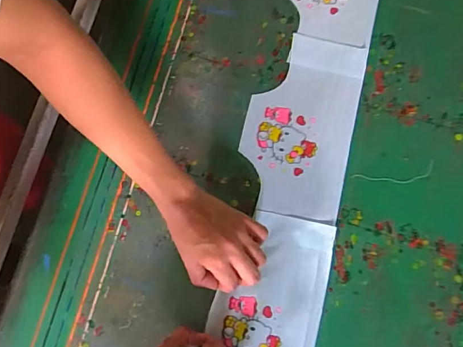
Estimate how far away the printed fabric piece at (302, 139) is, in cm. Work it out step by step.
Edge pixels: (315, 38), (281, 214)
Real span ≈ 26.4 cm
Span in the image = sqrt((315 - 281)^2 + (214 - 38)^2) = 179 px
Focal length ≈ 420 px
Distance = focal length * real span / span in the image = 420 * 26.4 / 179 = 61.9 cm
